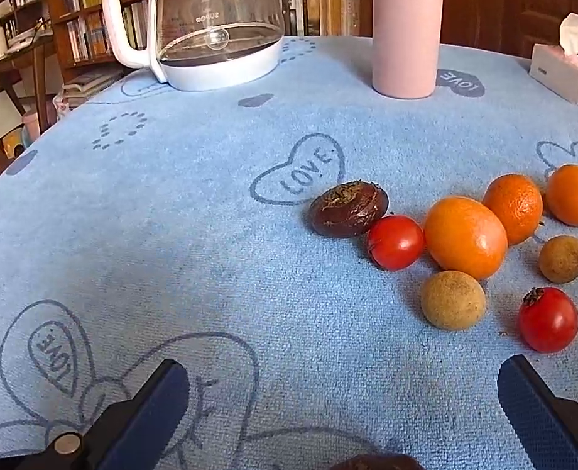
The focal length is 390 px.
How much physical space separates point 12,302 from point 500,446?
0.264 metres

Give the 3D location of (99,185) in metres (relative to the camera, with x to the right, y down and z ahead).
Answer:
(-0.143, -0.038, 0.264)

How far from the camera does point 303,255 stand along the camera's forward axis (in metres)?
0.201

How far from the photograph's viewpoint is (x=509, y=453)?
0.367ft

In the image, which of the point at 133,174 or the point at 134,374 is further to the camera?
the point at 133,174

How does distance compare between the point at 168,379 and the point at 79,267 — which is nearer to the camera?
the point at 168,379

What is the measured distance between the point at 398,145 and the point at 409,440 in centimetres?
20.9

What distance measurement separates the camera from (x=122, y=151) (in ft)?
0.968

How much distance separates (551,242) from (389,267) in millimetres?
88

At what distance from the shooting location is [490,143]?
26.9 cm

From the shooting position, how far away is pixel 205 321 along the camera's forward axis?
0.175m

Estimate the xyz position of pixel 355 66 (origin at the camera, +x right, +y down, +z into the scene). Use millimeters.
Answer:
(70, -192, 405)

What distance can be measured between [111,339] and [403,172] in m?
0.204

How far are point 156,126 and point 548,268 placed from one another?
0.319 m

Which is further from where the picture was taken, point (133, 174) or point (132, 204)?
point (133, 174)

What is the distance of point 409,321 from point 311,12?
121.5cm

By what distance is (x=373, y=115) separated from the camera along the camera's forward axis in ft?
1.009

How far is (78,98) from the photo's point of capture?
5.644 feet

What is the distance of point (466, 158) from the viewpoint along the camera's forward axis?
255mm

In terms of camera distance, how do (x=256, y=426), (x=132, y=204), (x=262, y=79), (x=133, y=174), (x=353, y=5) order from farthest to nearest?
(x=353, y=5), (x=262, y=79), (x=133, y=174), (x=132, y=204), (x=256, y=426)

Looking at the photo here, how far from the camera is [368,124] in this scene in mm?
297

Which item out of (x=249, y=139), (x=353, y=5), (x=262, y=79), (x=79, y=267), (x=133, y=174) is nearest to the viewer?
(x=79, y=267)

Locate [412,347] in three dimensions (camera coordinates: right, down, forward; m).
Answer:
(0.052, 0.048, 0.155)
